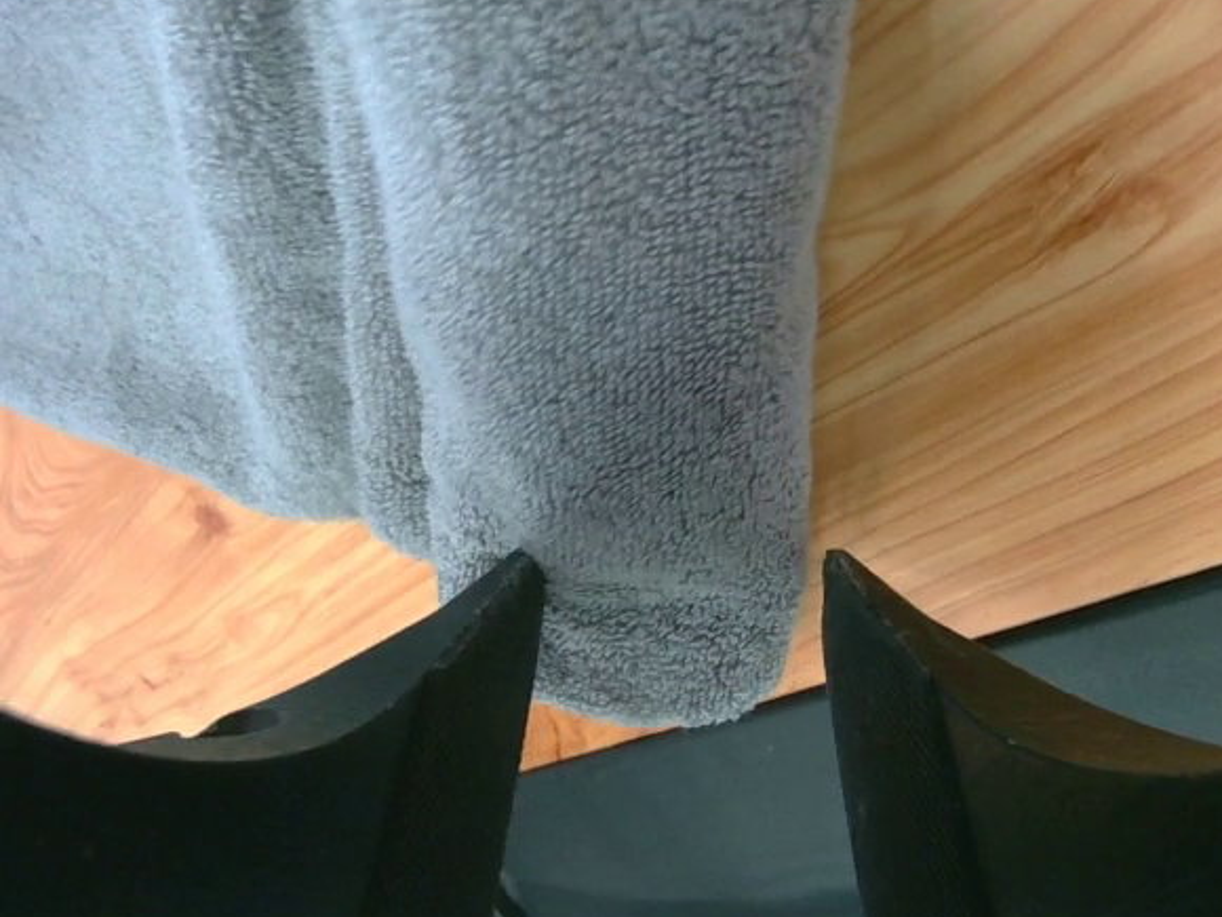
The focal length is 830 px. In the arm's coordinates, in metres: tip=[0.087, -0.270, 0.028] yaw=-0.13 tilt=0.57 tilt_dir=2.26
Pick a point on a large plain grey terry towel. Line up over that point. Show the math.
Large plain grey terry towel: pixel (424, 245)
Going straight down, the gripper lands at: (682, 576)
Error right in the picture ≈ -0.042 m
Error up in the picture ≈ 0.057 m
Picture right, in the arm's axes = (cos(yaw), sin(yaw)) = (cos(-0.13), sin(-0.13)) = (0.992, -0.130)
Picture up, in the arm's axes = (-sin(yaw), cos(yaw)) = (0.130, 0.992)
Move = error right × picture right + error up × picture up = -0.042 × (0.992, -0.130) + 0.057 × (0.130, 0.992) = (-0.034, 0.062) m
Target = tip + move = (0.087, -0.270) + (-0.034, 0.062) = (0.053, -0.208) m
Length of the move = √((-0.034)² + 0.062²) = 0.071 m
Lined up before moving (within 0.02 m)? 0.071 ≥ 0.02, so no
